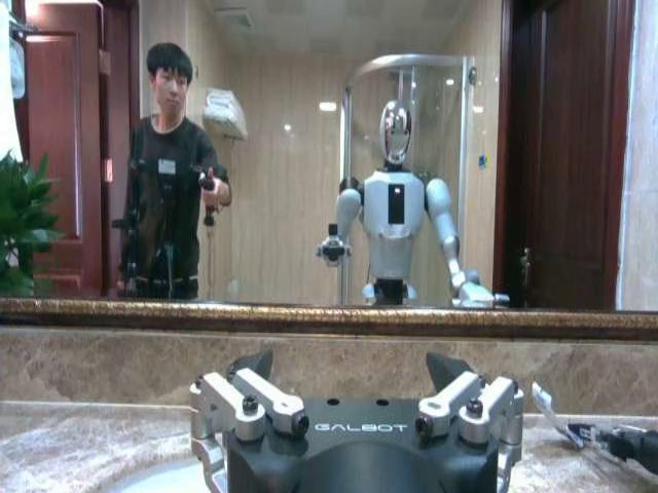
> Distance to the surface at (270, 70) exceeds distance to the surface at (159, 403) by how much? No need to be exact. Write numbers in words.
two hundred twenty-six centimetres
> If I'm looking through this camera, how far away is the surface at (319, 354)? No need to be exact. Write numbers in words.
seventy-five centimetres
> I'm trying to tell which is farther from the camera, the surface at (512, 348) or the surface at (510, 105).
the surface at (510, 105)
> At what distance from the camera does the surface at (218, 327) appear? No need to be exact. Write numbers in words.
seventy-five centimetres
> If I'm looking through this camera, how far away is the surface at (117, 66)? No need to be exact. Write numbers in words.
two hundred three centimetres
